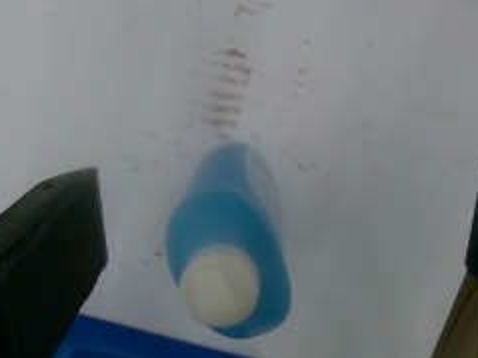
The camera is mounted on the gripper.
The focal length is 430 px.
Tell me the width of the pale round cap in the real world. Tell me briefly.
I'd say 3 cm.
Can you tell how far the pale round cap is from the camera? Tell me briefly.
The depth is 17 cm.
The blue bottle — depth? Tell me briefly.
Close to 18 cm.
